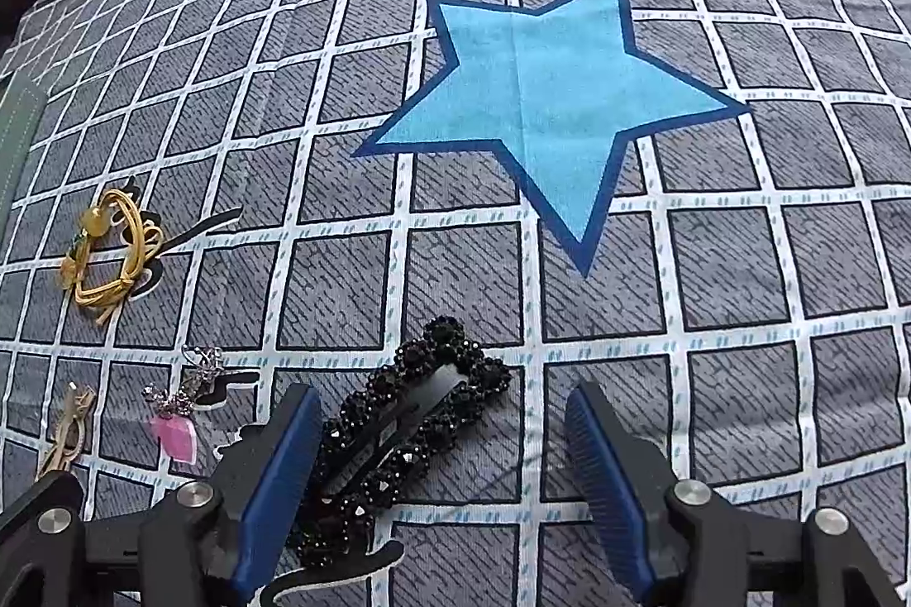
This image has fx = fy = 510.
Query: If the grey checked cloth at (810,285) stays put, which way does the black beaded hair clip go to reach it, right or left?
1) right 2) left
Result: 1
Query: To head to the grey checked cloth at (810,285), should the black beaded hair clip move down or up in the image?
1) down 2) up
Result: 2
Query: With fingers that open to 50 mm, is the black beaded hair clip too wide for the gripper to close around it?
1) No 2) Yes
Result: 1
